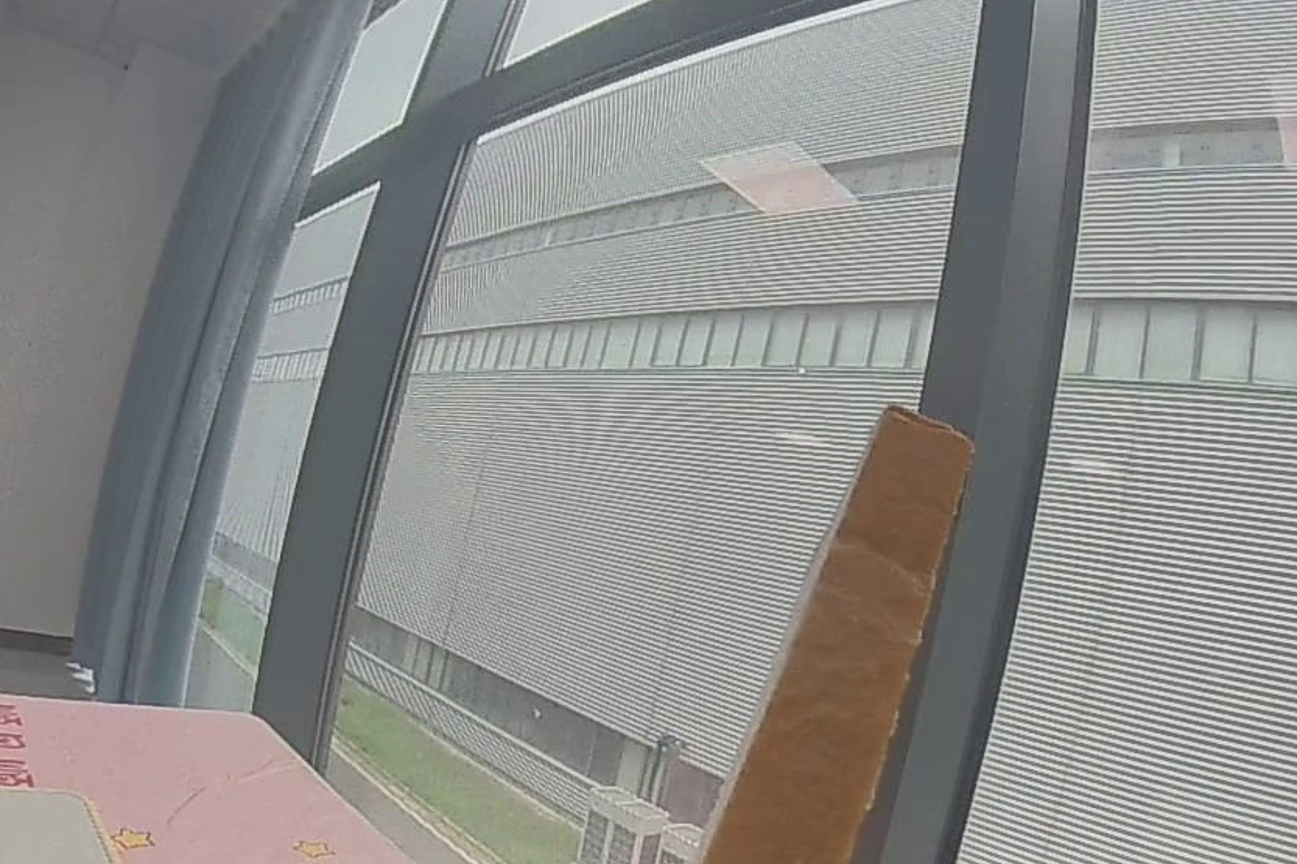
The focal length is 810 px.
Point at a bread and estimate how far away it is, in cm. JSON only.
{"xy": [816, 752], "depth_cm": 7.1}
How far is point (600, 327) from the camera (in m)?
1.277
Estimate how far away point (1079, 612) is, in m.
0.707
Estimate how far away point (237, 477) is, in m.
2.251
